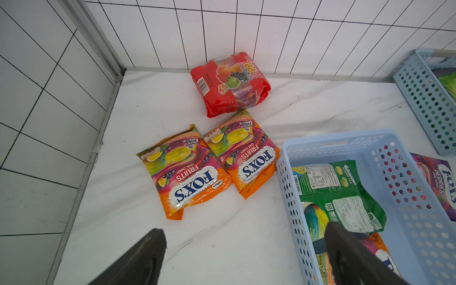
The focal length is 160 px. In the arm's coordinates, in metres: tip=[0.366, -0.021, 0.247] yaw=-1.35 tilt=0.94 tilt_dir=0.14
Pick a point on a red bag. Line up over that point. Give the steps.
Red bag: at (231, 83)
Where the gripper would land: (221, 230)
Gap right in the image ≈ 0.013 m
Gap up in the image ≈ 0.286 m
Image right, in the arm's axes = (cos(yaw), sin(yaw)) = (cos(-1.35), sin(-1.35)) = (0.219, -0.976)
Image up, in the arm's axes = (-sin(yaw), cos(yaw)) = (0.976, 0.219)
Move = gap right × image right + gap up × image up = 0.013 × (0.219, -0.976) + 0.286 × (0.976, 0.219) = (0.282, 0.050) m
New position = tip + move = (0.366, -0.021) + (0.282, 0.050) = (0.648, 0.029) m
Length of the move = √(0.282² + 0.050²) = 0.286 m
Lined up before moving (within 0.02 m)? 0.286 ≥ 0.02, so no
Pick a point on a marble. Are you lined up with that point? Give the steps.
Marble: at (230, 242)
Where the gripper would land: (221, 230)
Gap right in the image ≈ 0.017 m
Gap up in the image ≈ -0.018 m
Image right, in the arm's axes = (cos(yaw), sin(yaw)) = (cos(-1.35), sin(-1.35)) = (0.219, -0.976)
Image up, in the arm's axes = (-sin(yaw), cos(yaw)) = (0.976, 0.219)
Move = gap right × image right + gap up × image up = 0.017 × (0.219, -0.976) + (-0.018) × (0.976, 0.219) = (-0.014, -0.021) m
New position = tip + move = (0.366, -0.021) + (-0.014, -0.021) = (0.352, -0.042) m
Length of the move = √((-0.014)² + (-0.021)²) = 0.025 m
Lined up (within 0.02 m)? 0.025 ≥ 0.02, so no
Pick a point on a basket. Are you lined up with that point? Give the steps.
Basket: at (418, 235)
Where the gripper would land: (221, 230)
Gap right in the image ≈ 0.365 m
Gap up in the image ≈ -0.008 m
Image right, in the arm's axes = (cos(yaw), sin(yaw)) = (cos(-1.35), sin(-1.35)) = (0.219, -0.976)
Image up, in the arm's axes = (-sin(yaw), cos(yaw)) = (0.976, 0.219)
Move = gap right × image right + gap up × image up = 0.365 × (0.219, -0.976) + (-0.008) × (0.976, 0.219) = (0.072, -0.358) m
New position = tip + move = (0.366, -0.021) + (0.072, -0.358) = (0.438, -0.379) m
Length of the move = √(0.072² + (-0.358)²) = 0.365 m
Lined up (within 0.02 m)? 0.365 ≥ 0.02, so no
